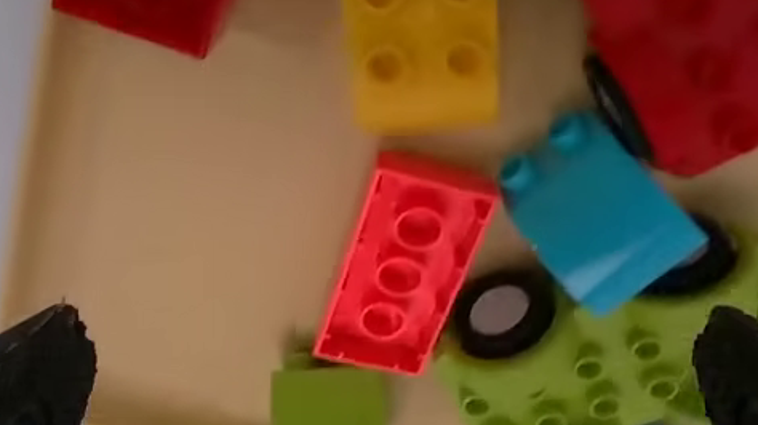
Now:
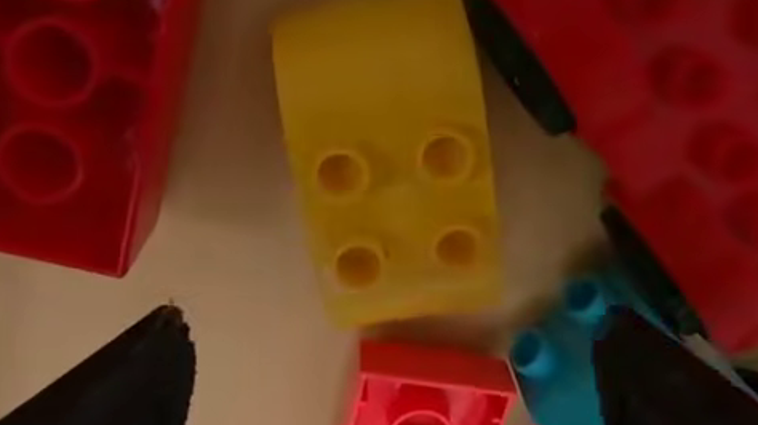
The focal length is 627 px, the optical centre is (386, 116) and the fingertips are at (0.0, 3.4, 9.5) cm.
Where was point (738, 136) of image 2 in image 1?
out of view
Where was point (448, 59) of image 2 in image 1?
out of view
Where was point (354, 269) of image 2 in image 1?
[381, 69]
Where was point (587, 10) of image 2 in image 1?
out of view
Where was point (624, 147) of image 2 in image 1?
out of view
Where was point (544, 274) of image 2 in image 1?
[531, 110]
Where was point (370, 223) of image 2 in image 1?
[397, 33]
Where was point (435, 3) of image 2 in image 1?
out of view
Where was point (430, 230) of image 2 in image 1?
[445, 43]
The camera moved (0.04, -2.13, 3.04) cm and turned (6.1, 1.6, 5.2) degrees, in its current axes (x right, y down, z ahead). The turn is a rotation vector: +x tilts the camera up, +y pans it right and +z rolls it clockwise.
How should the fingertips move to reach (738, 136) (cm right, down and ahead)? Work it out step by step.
Same point in image 1: out of view, so can't triangulate
Estimated depth ≈ 10.4 cm
Right of the camera = (x − centre x) × depth ÷ focal length = (738 − 386) × 10.4 ÷ 627 = 5.8 cm
Down from the camera = (y − centre y) × depth ÷ focal length = (136 − 116) × 10.4 ÷ 627 = 0.3 cm
From the fingertips = (right, down, depth) − fingertips = (5.8, 0.3, 10.4) − (0.0, 3.4, 9.5) = (5.8, -3.1, 0.9) cm
Is that point where the fingertips would close? no
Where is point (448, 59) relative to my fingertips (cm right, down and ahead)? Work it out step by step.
Same point in image 1: out of view, so can't triangulate
Estimated depth ≈ 10.1 cm
Right of the camera = (x − centre x) × depth ÷ focal length = (448 − 386) × 10.1 ÷ 627 = 1.0 cm
Down from the camera = (y − centre y) × depth ÷ focal length = (59 − 116) × 10.1 ÷ 627 = -0.9 cm
From the fingertips = (right, down, depth) − fingertips = (1.0, -0.9, 10.1) − (0.0, 3.4, 9.5) = (1.0, -4.3, 0.6) cm
Is that point where the fingertips would close? no
